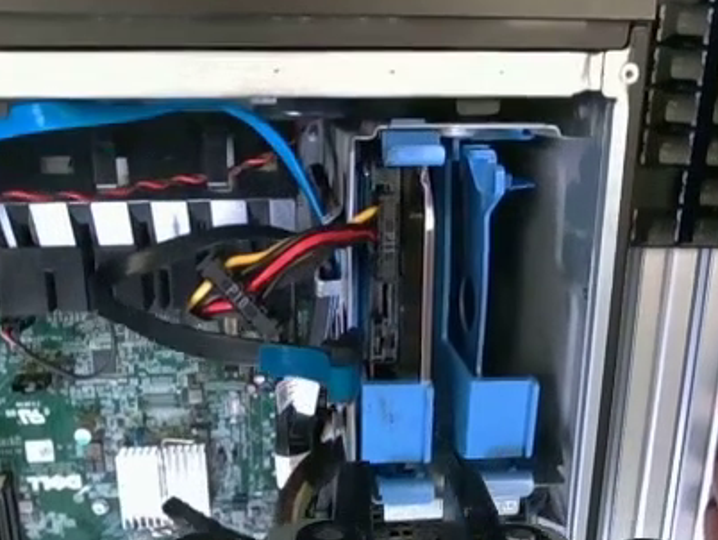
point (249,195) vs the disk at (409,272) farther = point (249,195)
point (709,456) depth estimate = 422 mm
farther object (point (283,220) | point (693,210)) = point (693,210)
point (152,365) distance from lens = 347 mm
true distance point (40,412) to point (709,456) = 382 mm
